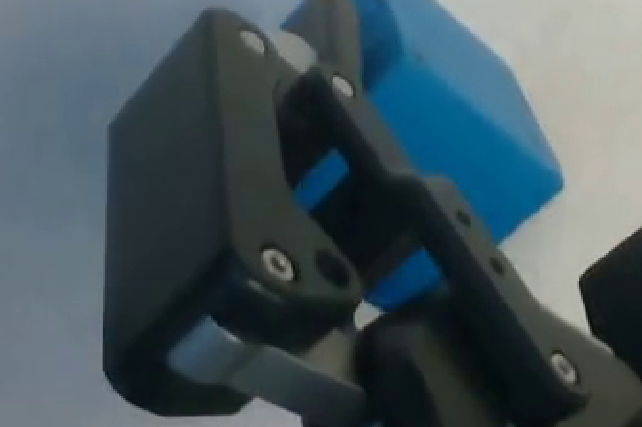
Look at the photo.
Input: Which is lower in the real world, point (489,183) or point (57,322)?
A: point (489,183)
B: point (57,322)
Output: B
